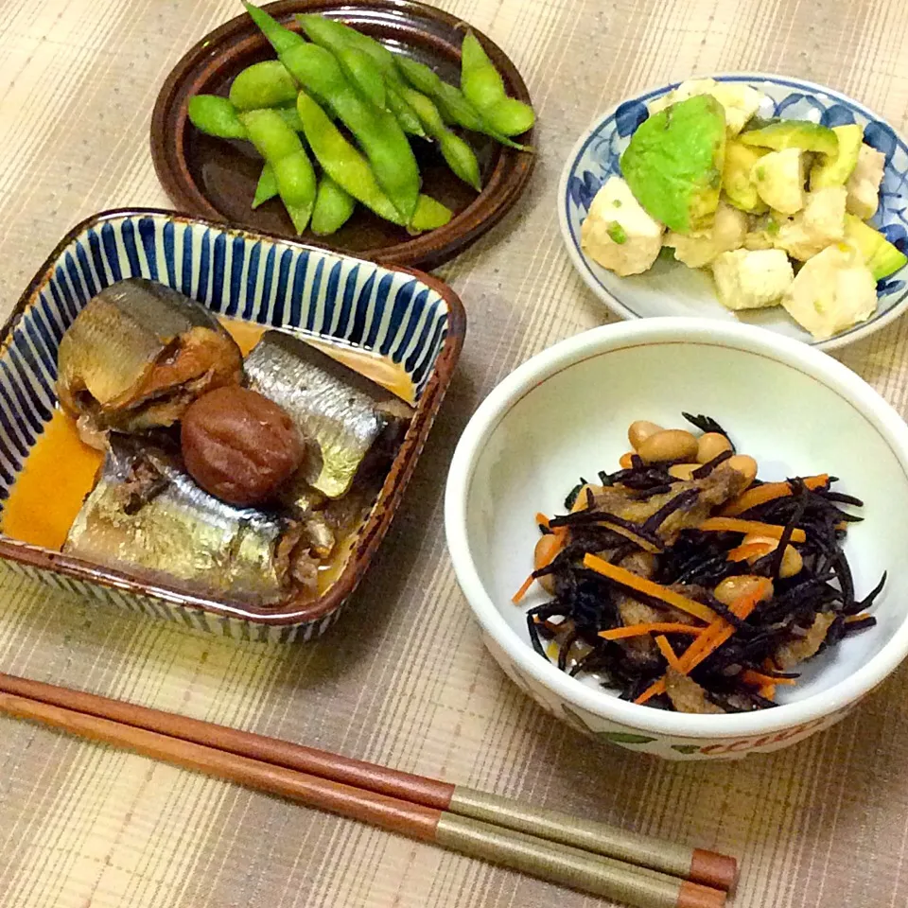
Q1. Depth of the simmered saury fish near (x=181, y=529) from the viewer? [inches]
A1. 15.6

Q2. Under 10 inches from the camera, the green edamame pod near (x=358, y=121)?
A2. no

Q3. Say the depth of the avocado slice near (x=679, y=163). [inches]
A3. 16.4

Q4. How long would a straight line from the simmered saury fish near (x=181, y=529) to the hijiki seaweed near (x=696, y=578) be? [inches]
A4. 5.2

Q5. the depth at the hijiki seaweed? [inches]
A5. 14.1

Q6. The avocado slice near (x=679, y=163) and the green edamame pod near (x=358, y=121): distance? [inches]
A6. 4.0

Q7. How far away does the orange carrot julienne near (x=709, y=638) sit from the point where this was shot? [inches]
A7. 13.7

